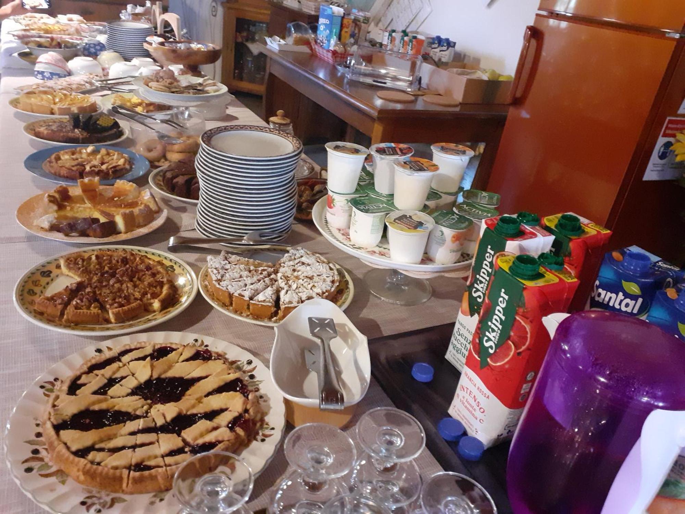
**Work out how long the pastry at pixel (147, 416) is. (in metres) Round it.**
0.27

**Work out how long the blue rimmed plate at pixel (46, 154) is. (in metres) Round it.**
0.28

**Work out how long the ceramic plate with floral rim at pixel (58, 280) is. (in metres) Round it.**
0.29

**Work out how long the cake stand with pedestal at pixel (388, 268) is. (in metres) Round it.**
0.30

